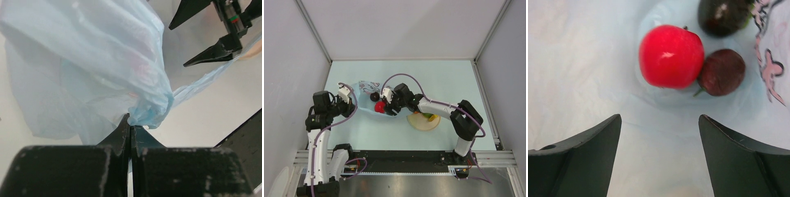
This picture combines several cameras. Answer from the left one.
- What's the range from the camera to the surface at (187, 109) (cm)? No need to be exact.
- 36 cm, roughly.
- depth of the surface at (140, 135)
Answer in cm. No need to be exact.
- Approximately 9 cm.
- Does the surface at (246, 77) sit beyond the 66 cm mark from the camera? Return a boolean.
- False
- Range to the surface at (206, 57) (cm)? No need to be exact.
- About 25 cm.
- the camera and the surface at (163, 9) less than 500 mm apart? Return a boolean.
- True
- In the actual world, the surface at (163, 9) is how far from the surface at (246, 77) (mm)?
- Approximately 269 mm.
